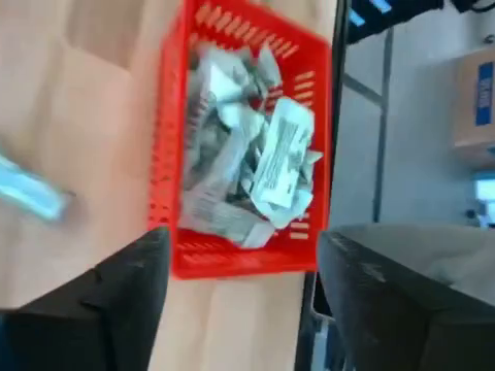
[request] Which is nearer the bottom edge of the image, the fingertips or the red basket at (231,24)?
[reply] the fingertips
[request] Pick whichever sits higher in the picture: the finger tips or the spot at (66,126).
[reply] the spot at (66,126)
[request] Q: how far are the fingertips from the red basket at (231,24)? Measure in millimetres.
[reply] 148 mm
